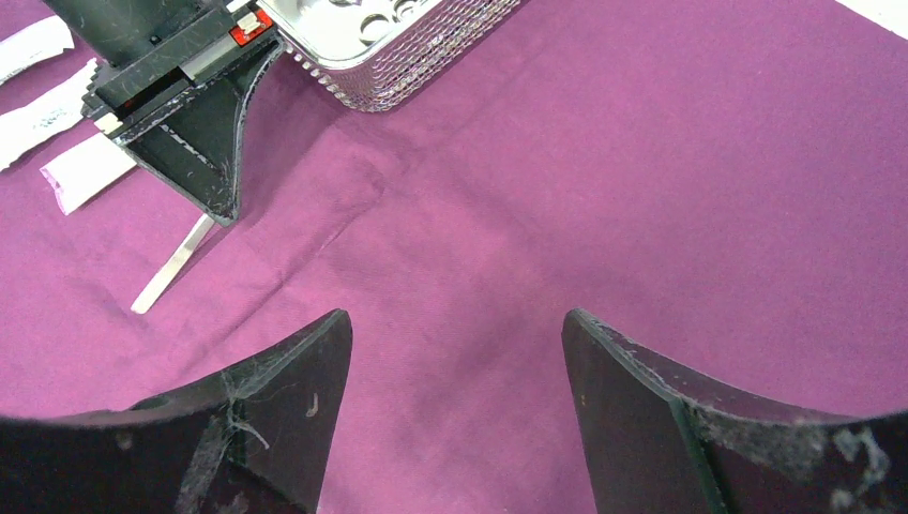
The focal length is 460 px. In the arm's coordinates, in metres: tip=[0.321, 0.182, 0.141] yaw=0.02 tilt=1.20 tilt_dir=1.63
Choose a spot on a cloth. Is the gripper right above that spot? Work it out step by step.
Cloth: pixel (641, 168)
Spot straight below the gripper: (479, 363)
Error right in the picture ≈ 0.107 m
Error up in the picture ≈ 0.123 m
Picture right, in the arm's axes = (cos(yaw), sin(yaw)) = (cos(0.02), sin(0.02)) = (1.000, 0.020)
Picture up, in the arm's axes = (-sin(yaw), cos(yaw)) = (-0.020, 1.000)
Move = error right · picture right + error up · picture up = 0.107 · (1.000, 0.020) + 0.123 · (-0.020, 1.000) = (0.105, 0.125) m
New position = tip + move = (0.321, 0.182) + (0.105, 0.125) = (0.426, 0.307) m
Distance to move = √(0.105² + 0.125²) = 0.163 m
Lined up (within 0.02 m)? 0.163 ≥ 0.02, so no
